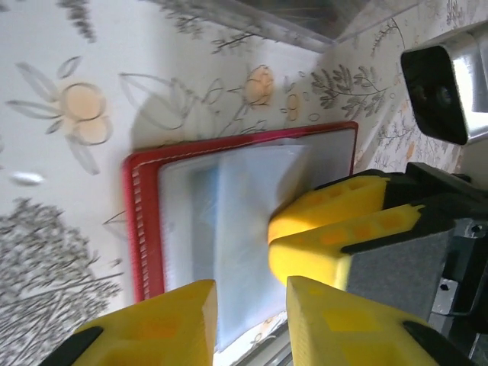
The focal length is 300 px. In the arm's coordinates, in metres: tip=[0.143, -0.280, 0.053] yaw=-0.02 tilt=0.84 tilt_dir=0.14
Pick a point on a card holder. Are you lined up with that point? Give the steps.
Card holder: pixel (141, 229)
Spot straight below the gripper: (186, 252)
Offset right in the image: about -0.015 m
Offset up in the image: about 0.016 m
Image right, in the arm's axes = (cos(yaw), sin(yaw)) = (cos(-0.02), sin(-0.02)) = (1.000, -0.020)
Image up, in the arm's axes = (-sin(yaw), cos(yaw)) = (0.020, 1.000)
Move = offset right * image right + offset up * image up = -0.015 * (1.000, -0.020) + 0.016 * (0.020, 1.000) = (-0.015, 0.016) m
Target = tip + move = (0.143, -0.280) + (-0.015, 0.016) = (0.128, -0.264) m
Length of the move = sqrt((-0.015)^2 + 0.016^2) = 0.022 m
Lined up (within 0.02 m)? 0.022 >= 0.02, so no
